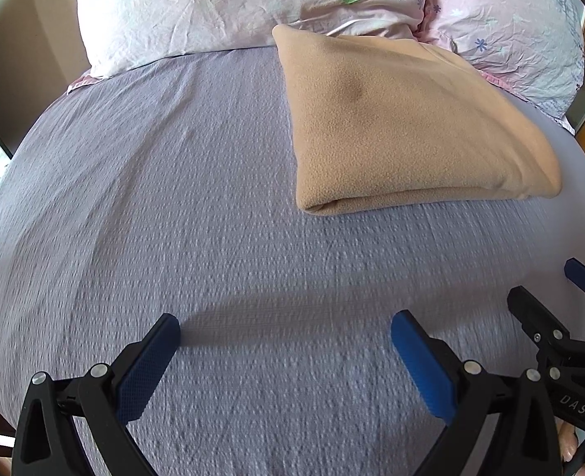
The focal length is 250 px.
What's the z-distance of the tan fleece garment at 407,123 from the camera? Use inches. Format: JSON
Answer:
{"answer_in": 4.6}
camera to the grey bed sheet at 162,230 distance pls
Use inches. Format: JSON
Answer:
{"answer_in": 5.2}
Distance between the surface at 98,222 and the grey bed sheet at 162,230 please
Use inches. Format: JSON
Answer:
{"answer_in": 2.3}
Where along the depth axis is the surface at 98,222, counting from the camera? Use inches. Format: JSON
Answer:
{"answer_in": 5.3}
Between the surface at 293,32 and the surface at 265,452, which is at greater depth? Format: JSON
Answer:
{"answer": "surface at 293,32"}
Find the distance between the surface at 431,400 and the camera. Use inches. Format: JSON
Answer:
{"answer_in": 2.5}
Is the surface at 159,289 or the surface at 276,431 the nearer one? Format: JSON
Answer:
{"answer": "surface at 276,431"}
